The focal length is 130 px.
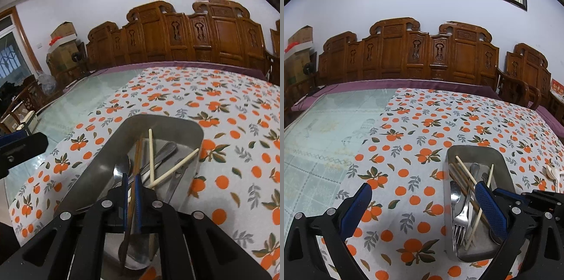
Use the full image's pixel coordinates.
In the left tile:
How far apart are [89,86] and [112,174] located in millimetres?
611

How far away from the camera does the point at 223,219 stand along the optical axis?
0.12 m

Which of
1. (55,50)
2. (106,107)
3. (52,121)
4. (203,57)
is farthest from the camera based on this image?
(55,50)

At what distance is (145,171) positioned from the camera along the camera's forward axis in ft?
0.62

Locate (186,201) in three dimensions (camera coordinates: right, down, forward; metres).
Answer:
(0.061, 0.077, 0.149)

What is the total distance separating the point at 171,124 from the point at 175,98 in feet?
0.52

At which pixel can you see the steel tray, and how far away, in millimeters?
(97, 163), 171 millimeters

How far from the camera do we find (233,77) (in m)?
0.36

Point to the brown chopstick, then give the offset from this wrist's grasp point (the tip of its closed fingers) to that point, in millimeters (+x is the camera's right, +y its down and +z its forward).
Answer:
(137, 155), offset (4, -16, 90)

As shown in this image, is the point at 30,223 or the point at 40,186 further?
the point at 40,186

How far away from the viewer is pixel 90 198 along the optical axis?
0.547 feet

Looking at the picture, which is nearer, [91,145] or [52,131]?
[91,145]

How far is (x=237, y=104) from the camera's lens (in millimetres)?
255

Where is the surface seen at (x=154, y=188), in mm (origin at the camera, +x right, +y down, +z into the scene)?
(20, 65, 169)

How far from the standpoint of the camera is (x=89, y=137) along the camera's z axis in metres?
0.30

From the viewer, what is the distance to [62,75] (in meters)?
1.39

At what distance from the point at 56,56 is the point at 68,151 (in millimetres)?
1905

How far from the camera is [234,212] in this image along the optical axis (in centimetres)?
11.7

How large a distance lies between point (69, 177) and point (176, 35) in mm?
1301
